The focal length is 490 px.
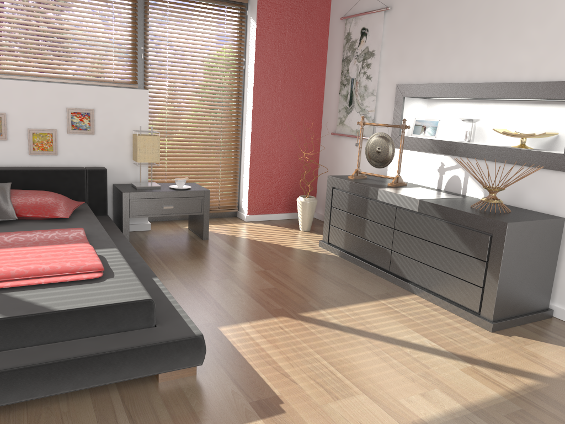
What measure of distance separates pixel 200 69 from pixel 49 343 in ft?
10.5

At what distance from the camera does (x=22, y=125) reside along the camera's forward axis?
3.68m

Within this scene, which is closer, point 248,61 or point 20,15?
point 20,15

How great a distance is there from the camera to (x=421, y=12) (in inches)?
148

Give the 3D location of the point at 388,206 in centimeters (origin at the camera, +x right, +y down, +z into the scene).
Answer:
(73, -4, 337)

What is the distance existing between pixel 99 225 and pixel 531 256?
8.54 feet

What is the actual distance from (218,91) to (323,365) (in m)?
3.22

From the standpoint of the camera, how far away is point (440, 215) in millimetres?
2965

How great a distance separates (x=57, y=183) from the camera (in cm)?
371

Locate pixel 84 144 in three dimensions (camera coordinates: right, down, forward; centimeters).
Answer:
(-158, -54, 392)

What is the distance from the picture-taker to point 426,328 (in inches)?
104

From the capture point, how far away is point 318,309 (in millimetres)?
2820

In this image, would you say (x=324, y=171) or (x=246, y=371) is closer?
(x=246, y=371)

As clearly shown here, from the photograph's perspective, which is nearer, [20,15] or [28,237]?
[28,237]

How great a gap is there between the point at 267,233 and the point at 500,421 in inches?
111

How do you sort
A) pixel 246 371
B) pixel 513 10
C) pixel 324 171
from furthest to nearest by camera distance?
pixel 324 171 > pixel 513 10 > pixel 246 371

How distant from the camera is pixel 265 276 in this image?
3.31m

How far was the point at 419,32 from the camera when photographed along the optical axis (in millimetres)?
3807

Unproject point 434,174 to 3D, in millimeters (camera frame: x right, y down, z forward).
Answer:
(1160, -284, 3734)

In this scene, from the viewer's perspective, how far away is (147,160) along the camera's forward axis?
3.88m

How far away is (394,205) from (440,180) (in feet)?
1.88

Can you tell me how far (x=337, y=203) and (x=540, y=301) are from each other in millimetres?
1612

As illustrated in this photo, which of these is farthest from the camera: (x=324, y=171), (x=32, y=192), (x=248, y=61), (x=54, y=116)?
(x=324, y=171)
